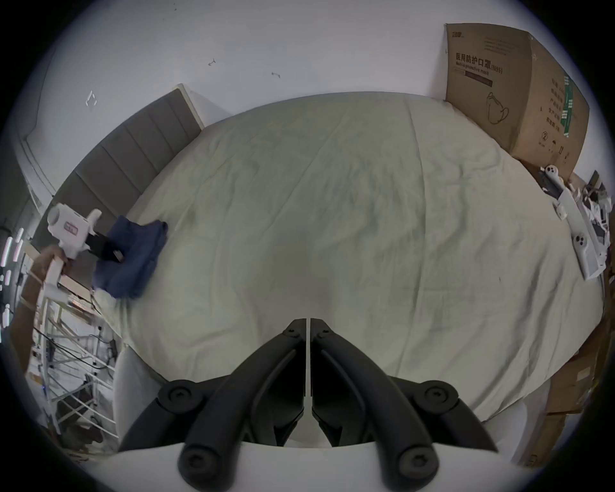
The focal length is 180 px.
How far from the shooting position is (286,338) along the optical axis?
0.08m

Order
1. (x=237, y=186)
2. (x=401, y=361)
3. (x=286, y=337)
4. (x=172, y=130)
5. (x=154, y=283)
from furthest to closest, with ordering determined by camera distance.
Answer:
(x=172, y=130), (x=237, y=186), (x=154, y=283), (x=401, y=361), (x=286, y=337)

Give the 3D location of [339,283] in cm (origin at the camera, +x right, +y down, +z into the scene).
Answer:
(3.7, 4.3, 20.6)

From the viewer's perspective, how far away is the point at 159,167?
2.171 ft

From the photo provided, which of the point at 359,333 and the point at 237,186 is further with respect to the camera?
the point at 237,186

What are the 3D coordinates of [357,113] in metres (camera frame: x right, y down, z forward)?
(0.165, -0.435, 0.479)

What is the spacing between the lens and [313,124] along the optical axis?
1.542 ft

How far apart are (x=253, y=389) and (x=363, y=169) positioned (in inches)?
13.60

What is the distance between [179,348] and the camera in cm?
19.1

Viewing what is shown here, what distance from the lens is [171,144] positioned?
70.4 centimetres

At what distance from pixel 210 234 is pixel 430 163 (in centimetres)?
44.7

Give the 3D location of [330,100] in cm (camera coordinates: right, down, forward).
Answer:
(10.0, -63.3, 62.0)

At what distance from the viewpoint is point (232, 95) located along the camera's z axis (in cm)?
76.3

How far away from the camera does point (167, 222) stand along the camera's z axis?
359 millimetres

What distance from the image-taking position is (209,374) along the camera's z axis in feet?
0.56

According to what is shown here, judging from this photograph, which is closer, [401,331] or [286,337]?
[286,337]

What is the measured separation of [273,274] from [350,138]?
0.36 meters

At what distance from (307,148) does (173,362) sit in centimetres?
48.9

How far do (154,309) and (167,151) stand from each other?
2.936ft

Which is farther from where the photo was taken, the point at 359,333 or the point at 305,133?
the point at 305,133

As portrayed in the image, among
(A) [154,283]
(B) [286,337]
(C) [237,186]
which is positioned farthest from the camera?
(C) [237,186]

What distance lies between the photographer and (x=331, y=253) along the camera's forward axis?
0.754ft

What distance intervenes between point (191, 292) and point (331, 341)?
0.25m
